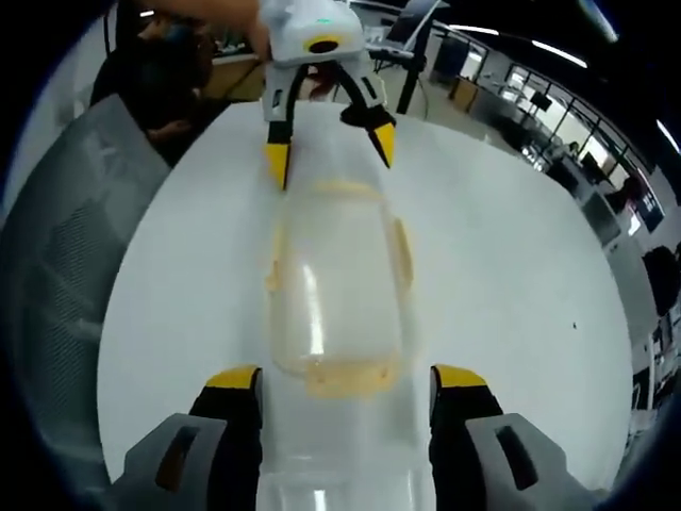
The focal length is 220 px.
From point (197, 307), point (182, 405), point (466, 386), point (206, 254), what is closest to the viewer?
point (466, 386)

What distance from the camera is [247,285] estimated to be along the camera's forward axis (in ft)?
0.55

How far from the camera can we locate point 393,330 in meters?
0.17

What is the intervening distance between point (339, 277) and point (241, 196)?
0.14 metres

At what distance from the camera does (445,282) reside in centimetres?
19.6

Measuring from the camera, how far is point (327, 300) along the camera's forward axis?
0.559ft

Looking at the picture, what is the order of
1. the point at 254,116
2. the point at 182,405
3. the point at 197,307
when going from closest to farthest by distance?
the point at 182,405
the point at 197,307
the point at 254,116

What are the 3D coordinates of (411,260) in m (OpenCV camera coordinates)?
(0.063, -0.001, 0.202)

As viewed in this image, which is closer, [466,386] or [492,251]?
[466,386]

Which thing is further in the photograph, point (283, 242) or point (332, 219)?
point (332, 219)

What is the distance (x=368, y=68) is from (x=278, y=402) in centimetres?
28.7

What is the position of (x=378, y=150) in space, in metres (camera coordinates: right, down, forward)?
(0.035, -0.111, 0.204)

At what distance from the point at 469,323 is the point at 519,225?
0.23 meters

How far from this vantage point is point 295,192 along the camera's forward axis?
0.747 ft

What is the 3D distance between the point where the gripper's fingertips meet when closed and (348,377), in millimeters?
29

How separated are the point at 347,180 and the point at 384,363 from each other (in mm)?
197

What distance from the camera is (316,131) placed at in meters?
0.31

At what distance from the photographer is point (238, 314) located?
0.504 feet

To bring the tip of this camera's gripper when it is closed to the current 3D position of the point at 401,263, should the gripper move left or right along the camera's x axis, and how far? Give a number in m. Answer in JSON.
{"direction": "right", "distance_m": 0.041}

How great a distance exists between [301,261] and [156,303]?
0.450 feet

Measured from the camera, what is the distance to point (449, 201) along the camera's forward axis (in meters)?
0.26

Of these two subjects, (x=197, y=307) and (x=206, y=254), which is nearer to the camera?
(x=197, y=307)

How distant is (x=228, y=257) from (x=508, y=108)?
5.37 meters

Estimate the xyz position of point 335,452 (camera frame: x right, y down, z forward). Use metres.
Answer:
(-0.005, 0.130, 0.112)

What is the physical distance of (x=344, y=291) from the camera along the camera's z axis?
6.95 inches

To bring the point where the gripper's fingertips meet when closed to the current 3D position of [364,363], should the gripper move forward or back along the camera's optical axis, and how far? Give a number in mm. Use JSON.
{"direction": "forward", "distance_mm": 20}

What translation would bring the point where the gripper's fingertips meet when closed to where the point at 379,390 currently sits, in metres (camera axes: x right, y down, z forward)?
(0.014, 0.036, 0.012)
